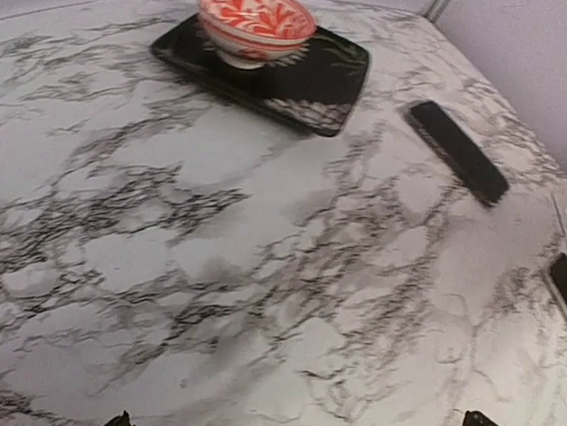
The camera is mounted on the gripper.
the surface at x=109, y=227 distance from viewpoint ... 237 millimetres
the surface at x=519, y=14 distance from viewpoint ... 578 millimetres
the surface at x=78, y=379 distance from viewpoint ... 180 millimetres
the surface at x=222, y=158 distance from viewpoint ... 300 millimetres
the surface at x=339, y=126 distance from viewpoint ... 324 millimetres
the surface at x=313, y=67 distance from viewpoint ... 398 millimetres
